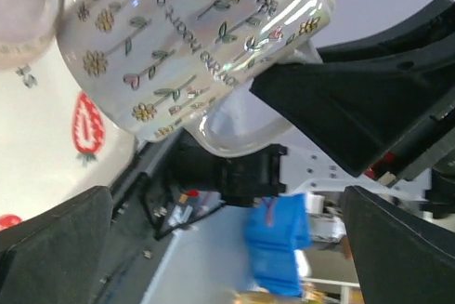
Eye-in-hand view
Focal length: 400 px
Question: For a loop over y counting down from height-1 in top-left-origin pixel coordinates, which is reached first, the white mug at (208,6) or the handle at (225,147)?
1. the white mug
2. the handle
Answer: 2. the handle

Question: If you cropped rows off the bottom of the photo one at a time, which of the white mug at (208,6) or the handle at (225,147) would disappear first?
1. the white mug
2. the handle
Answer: 2. the handle

